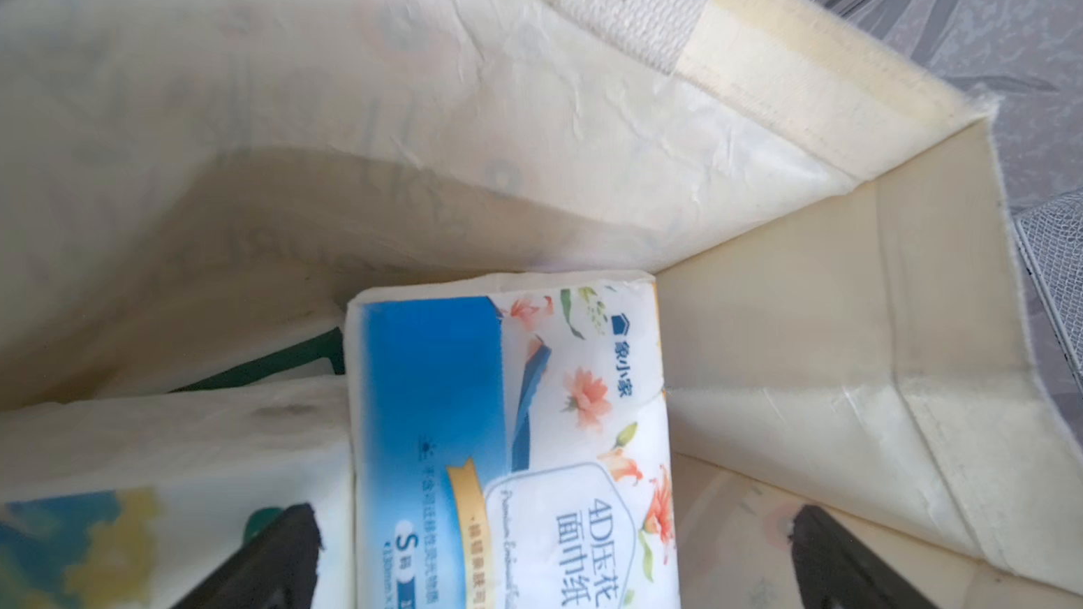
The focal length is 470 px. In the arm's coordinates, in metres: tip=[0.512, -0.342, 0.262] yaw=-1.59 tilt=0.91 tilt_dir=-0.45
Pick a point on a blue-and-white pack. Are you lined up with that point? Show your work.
Blue-and-white pack: at (518, 573)
Spot straight below the gripper: (503, 513)
Gap right in the picture ≈ 0.005 m
Gap up in the picture ≈ -0.014 m
Picture right, in the arm's axes = (cos(yaw), sin(yaw)) = (cos(-1.59), sin(-1.59)) = (-0.019, -1.000)
Picture up, in the arm's axes = (-sin(yaw), cos(yaw)) = (1.000, -0.019)
Move = gap right * picture right + gap up * picture up = 0.005 * (-0.019, -1.000) + (-0.014) * (1.000, -0.019) = (-0.014, -0.005) m
Goal = tip + move = (0.512, -0.342) + (-0.014, -0.005) = (0.498, -0.347) m
Length of the move = sqrt((-0.014)^2 + (-0.005)^2) = 0.015 m
Lined up (within 0.02 m)? 0.015 < 0.02, so yes
